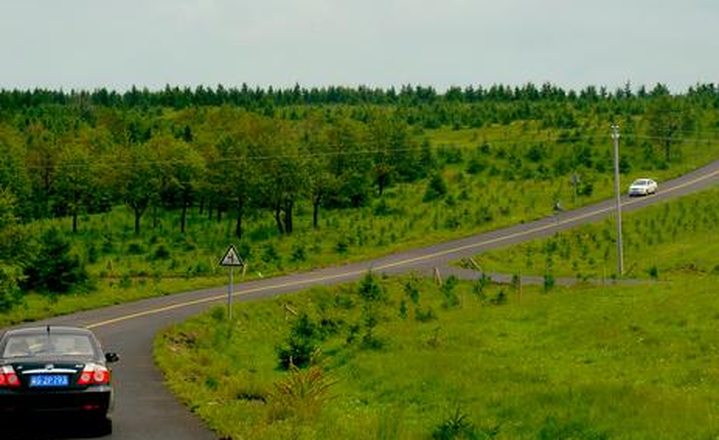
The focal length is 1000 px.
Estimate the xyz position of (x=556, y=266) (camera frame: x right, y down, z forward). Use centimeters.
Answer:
(1172, 276, 5928)

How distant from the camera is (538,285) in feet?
168

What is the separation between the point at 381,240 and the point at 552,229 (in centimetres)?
1341

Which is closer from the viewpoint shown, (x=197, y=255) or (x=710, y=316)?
(x=710, y=316)

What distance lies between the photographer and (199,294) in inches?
2157

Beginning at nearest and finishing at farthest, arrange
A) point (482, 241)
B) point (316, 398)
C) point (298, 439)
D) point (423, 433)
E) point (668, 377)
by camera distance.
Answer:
point (298, 439) < point (316, 398) < point (423, 433) < point (668, 377) < point (482, 241)

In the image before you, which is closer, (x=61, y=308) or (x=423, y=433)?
(x=423, y=433)

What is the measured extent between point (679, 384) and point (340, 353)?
14.9 meters

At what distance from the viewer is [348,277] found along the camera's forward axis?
5889 cm

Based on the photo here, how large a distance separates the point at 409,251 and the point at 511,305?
91.6 ft

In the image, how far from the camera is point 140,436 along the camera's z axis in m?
15.6

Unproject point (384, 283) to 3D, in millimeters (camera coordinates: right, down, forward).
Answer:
(1381, 3503, 55230)

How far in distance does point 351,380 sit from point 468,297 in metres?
19.6

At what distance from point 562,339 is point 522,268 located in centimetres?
2729

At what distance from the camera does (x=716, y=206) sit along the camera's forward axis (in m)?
73.9

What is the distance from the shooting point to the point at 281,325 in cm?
4583

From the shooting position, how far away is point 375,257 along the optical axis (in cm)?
6943

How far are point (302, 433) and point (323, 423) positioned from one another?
1.43m

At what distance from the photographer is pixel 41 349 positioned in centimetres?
1604

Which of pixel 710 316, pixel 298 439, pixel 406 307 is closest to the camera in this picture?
pixel 298 439

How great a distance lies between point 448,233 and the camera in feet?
255

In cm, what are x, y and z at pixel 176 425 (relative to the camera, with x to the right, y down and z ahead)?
(-306, 342, 1690)

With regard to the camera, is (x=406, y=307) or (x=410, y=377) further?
(x=406, y=307)
